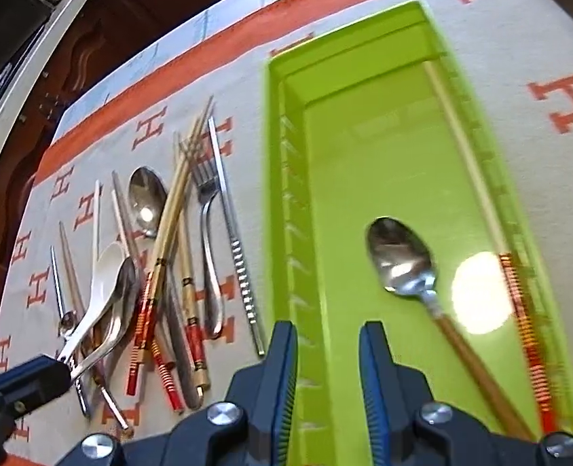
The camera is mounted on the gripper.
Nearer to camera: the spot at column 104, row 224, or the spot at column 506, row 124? The spot at column 506, row 124
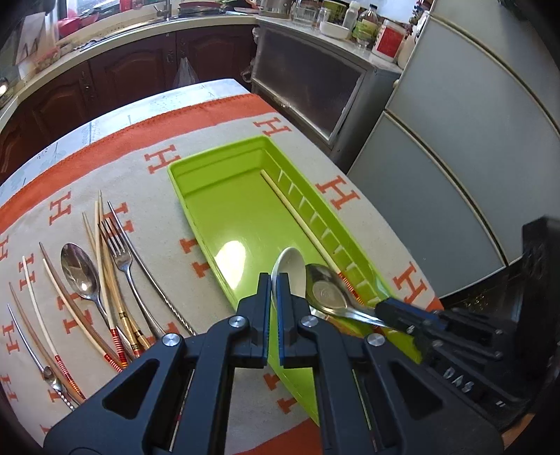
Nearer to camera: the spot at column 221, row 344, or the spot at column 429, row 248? The spot at column 221, row 344
